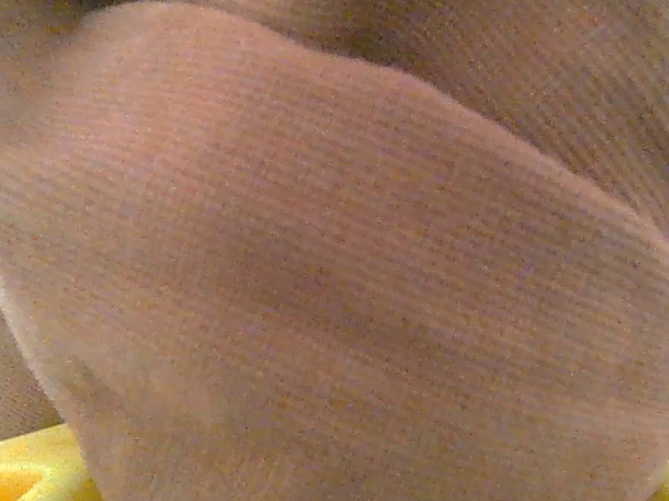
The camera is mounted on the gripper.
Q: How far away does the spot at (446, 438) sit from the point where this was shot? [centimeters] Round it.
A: I'd say 5 centimeters.
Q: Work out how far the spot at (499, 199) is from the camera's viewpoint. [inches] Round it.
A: The spot at (499, 199) sits about 2 inches away.
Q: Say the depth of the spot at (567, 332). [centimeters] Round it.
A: The spot at (567, 332) sits about 5 centimeters away.
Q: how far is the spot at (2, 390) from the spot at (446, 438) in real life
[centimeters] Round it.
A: 7 centimeters
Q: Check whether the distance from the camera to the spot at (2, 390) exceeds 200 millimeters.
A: no
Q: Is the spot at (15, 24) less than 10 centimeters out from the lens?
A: yes
